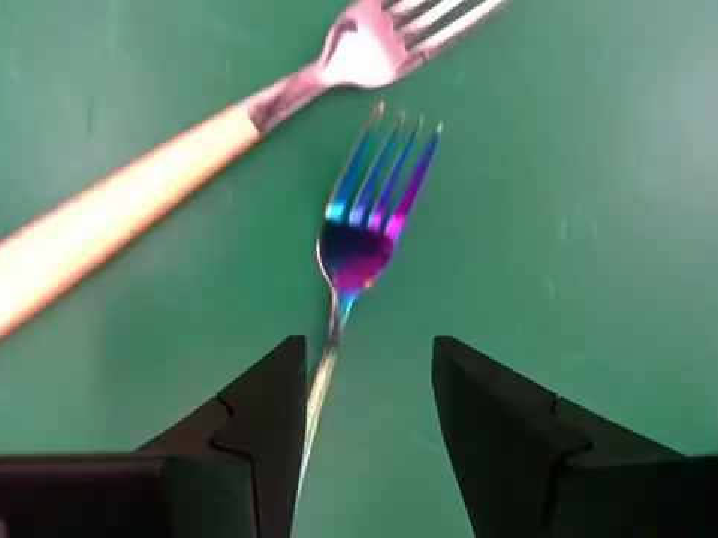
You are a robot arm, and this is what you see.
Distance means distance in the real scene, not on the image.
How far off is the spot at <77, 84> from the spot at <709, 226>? 0.195 m.
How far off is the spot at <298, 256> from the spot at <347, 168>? 0.028 m.
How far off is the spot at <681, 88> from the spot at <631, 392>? 0.098 m.
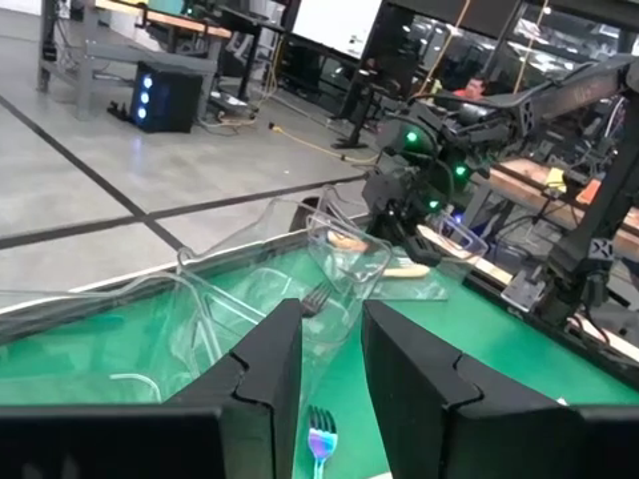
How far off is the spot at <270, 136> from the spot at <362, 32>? 1.757 m.
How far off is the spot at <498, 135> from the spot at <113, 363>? 0.505 m.
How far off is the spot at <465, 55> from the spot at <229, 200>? 3.057 m.
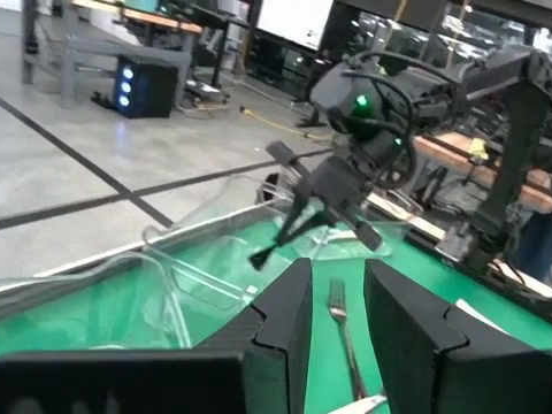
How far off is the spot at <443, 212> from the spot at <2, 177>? 2.755 m.
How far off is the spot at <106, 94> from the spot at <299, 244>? 3.365 m.
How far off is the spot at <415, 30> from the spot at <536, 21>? 1.242 m.
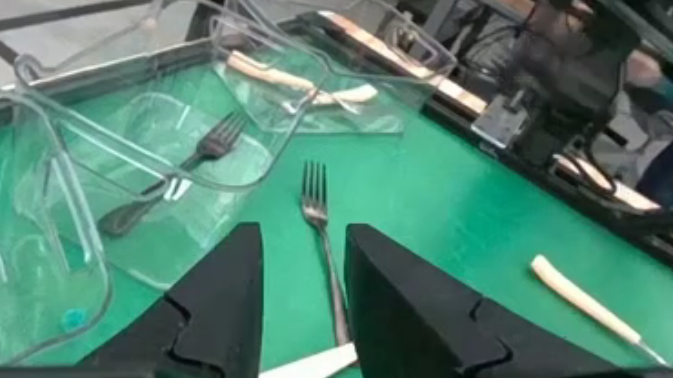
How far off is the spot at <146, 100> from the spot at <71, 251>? 0.215 m.
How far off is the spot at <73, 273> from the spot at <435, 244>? 0.337 m.
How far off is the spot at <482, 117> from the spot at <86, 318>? 0.631 m.
